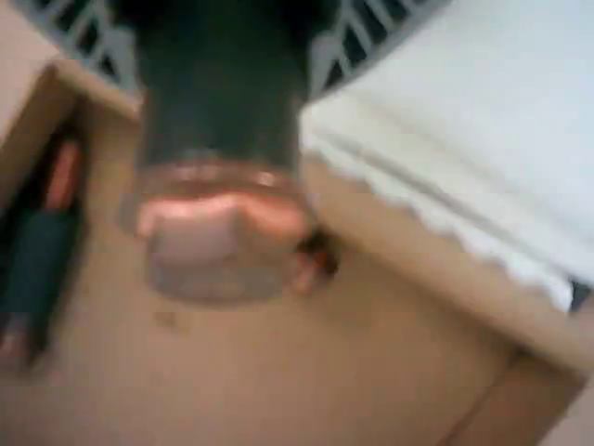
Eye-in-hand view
Question: Tell me the distance from the viewpoint to the surface at 290,433.
Answer: 234 millimetres from the camera.

Question: please estimate depth for the surface at 220,422
Answer: That's 232 millimetres.

Question: Along the viewing direction, how far away is the surface at 108,390?
Answer: It's 230 millimetres away.

